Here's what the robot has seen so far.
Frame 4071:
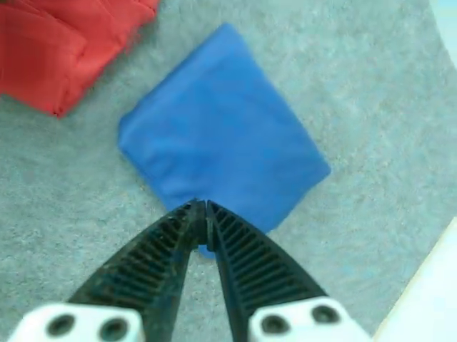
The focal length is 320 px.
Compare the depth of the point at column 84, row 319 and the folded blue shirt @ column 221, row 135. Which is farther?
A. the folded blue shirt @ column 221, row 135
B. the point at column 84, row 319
A.
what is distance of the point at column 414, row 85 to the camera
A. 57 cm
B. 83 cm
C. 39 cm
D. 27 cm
C.
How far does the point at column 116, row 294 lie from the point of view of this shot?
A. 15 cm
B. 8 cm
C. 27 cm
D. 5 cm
B.
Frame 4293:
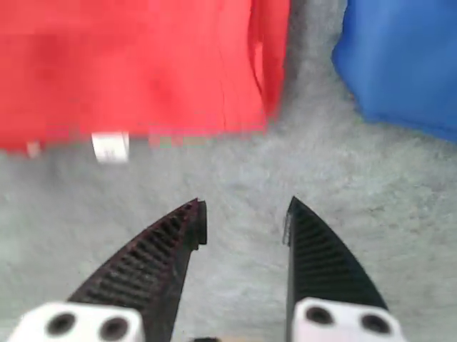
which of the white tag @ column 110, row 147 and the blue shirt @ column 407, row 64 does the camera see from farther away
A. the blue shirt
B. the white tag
B.
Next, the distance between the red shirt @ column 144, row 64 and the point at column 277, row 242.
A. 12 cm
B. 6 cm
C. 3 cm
A.
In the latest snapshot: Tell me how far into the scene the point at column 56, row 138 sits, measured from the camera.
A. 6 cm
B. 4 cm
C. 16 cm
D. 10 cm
C.
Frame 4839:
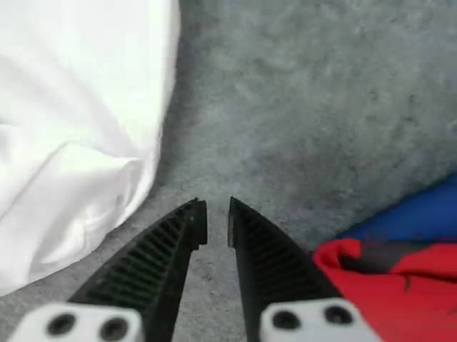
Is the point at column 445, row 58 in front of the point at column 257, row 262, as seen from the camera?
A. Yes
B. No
B.
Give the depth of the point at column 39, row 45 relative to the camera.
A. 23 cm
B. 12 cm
B.
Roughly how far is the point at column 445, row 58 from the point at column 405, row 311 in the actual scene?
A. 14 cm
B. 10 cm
B.
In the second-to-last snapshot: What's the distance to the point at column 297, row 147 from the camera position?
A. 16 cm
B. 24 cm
A.
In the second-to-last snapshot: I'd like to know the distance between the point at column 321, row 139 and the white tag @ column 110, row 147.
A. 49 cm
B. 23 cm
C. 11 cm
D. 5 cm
C.
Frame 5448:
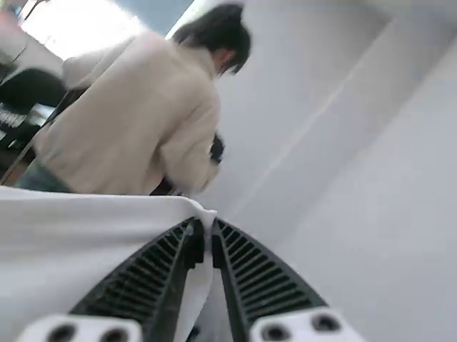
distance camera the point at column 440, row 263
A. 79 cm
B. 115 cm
A.
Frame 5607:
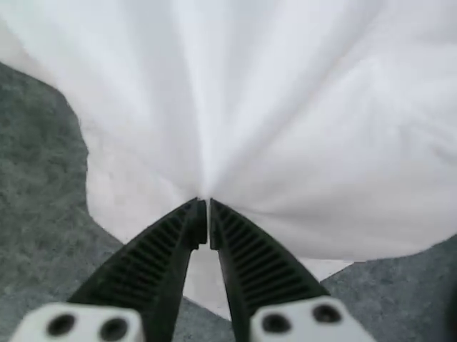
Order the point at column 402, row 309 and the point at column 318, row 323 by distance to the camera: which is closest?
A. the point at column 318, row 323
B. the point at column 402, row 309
A.
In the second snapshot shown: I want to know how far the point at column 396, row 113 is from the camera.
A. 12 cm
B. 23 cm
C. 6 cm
A.
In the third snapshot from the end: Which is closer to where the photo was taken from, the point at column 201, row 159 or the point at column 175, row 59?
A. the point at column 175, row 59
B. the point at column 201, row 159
A.
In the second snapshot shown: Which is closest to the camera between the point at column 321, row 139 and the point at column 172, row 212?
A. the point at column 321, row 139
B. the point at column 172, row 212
B.
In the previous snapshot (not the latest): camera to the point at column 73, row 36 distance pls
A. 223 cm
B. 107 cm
A.
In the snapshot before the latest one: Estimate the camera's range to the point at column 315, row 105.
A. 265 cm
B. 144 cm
B.
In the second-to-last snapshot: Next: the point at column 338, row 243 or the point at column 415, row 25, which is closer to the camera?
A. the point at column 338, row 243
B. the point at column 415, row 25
A.
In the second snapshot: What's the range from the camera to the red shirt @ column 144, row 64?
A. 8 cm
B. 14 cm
B.
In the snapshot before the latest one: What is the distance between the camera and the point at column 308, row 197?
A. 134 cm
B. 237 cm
A.
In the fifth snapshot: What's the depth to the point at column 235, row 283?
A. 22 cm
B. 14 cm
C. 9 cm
C.
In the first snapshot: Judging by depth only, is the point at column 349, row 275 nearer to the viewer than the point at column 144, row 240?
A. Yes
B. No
B.
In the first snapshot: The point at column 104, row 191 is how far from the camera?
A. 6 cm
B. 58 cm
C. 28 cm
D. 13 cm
C.
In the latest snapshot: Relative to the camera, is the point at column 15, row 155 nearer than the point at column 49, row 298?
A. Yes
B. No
A.
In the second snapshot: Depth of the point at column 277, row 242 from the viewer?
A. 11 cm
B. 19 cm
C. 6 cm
B.
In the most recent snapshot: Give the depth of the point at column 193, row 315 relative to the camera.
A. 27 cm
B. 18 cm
B.
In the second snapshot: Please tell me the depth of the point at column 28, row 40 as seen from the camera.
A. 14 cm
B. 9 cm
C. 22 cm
A.
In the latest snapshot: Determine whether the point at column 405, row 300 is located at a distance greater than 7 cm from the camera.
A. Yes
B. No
A.
